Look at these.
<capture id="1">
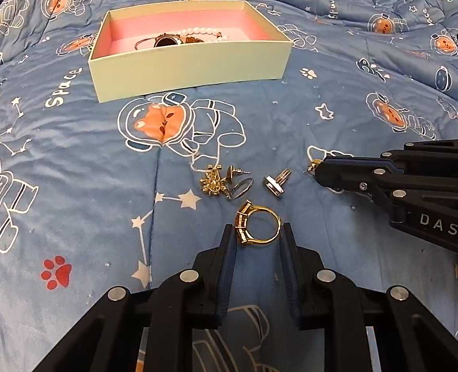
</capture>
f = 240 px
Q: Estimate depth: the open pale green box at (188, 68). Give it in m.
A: 0.203 metres.
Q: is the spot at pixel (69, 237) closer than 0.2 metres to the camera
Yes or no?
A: Yes.
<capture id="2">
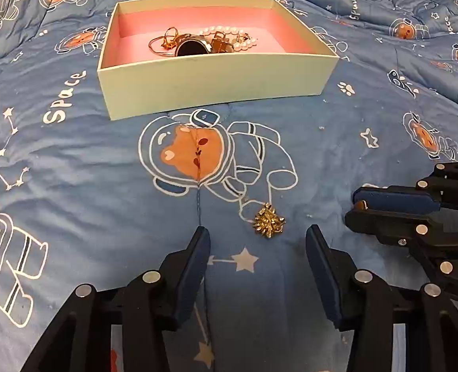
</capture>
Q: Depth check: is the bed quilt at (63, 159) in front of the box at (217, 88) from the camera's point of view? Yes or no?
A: Yes.
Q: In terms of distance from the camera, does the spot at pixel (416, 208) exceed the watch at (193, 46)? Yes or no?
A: No.
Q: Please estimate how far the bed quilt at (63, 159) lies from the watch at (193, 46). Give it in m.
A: 0.137 metres.
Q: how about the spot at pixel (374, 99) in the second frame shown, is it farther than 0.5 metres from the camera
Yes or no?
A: No.
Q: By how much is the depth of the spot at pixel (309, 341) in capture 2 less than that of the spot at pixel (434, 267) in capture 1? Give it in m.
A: 0.024 metres.
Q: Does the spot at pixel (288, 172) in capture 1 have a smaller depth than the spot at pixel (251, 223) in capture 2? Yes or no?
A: No.
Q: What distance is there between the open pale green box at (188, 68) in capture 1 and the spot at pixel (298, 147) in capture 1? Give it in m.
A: 0.123 metres.
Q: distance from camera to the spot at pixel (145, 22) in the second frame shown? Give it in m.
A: 0.227 metres.
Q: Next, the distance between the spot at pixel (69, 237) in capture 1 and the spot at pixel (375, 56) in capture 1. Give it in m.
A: 0.453 metres.
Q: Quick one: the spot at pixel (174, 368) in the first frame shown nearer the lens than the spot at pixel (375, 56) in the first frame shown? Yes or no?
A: Yes.
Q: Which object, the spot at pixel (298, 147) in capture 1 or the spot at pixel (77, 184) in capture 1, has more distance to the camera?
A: The spot at pixel (298, 147) in capture 1.
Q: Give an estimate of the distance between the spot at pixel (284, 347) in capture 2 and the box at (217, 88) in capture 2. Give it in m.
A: 0.177 metres.
